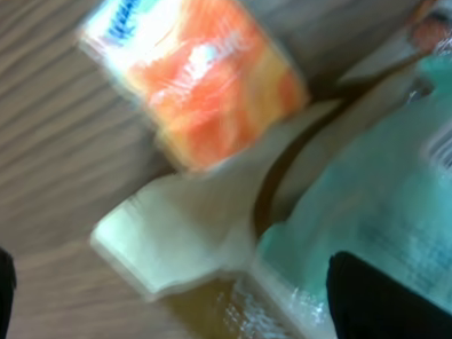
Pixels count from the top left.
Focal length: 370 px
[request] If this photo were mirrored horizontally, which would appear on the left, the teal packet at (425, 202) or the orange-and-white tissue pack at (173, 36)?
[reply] The teal packet.
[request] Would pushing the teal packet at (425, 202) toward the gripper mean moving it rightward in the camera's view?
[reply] No.
